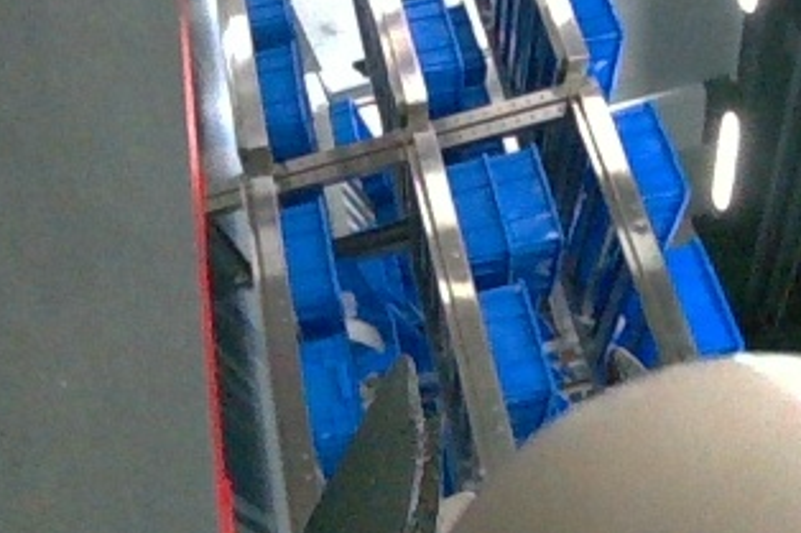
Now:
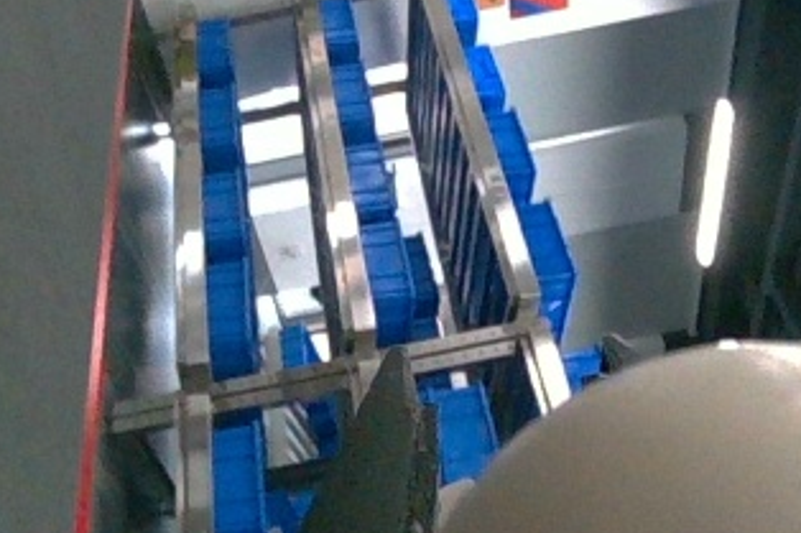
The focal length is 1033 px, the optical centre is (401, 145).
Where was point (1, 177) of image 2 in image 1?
[85, 7]
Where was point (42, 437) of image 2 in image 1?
[160, 251]
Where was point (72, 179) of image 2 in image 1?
out of view
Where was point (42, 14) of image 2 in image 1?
out of view
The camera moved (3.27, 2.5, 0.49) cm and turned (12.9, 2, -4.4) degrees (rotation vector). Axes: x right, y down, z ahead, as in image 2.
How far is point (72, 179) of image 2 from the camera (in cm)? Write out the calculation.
Same point in image 1: out of view, so can't triangulate
Depth by eye ≈ 85.5 cm
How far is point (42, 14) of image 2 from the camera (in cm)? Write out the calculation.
Same point in image 1: out of view, so can't triangulate
Depth by eye ≈ 86.4 cm
